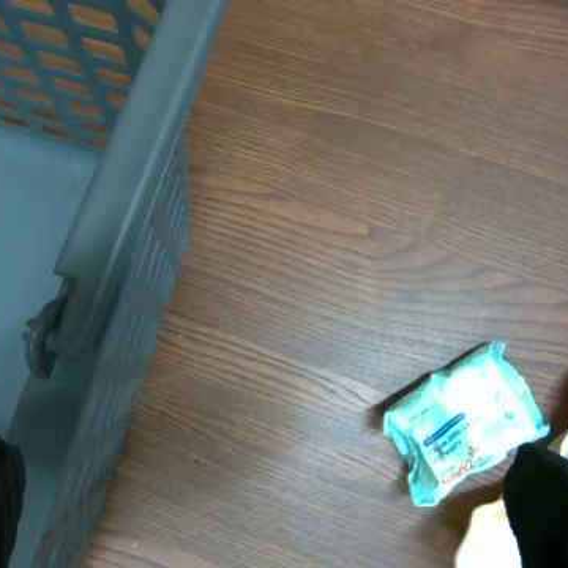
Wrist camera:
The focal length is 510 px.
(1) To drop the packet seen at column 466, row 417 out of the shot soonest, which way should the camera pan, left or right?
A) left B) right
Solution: A)
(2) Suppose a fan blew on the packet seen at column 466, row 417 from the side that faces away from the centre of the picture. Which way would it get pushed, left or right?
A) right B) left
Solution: B)
